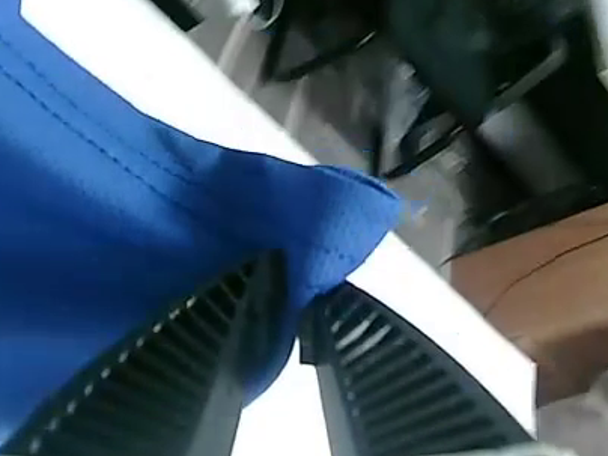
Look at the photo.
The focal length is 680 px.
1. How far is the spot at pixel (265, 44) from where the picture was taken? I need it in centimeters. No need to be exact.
176 cm
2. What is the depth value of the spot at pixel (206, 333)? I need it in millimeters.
110 mm
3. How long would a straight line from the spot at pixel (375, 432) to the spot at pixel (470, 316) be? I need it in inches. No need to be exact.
19 in
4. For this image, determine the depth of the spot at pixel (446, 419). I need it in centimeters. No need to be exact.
9 cm
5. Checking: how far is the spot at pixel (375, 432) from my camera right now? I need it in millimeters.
91 mm
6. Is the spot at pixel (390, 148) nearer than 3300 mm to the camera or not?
Yes
